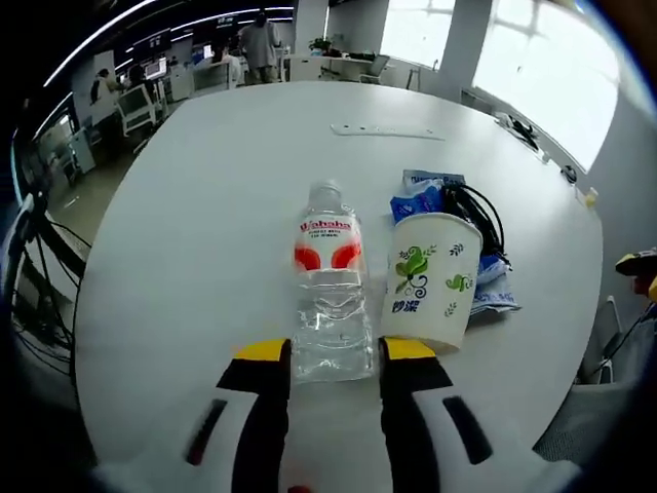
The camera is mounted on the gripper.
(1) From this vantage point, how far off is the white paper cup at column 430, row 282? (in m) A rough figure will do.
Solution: 0.12 m.
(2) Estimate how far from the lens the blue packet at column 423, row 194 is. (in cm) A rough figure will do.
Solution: 23 cm.
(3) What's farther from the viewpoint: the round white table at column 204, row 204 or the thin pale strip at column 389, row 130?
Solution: The thin pale strip.
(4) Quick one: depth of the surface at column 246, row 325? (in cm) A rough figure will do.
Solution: 16 cm.
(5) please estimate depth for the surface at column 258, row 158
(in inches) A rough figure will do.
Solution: 12 in.
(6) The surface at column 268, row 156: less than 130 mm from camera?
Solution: No.
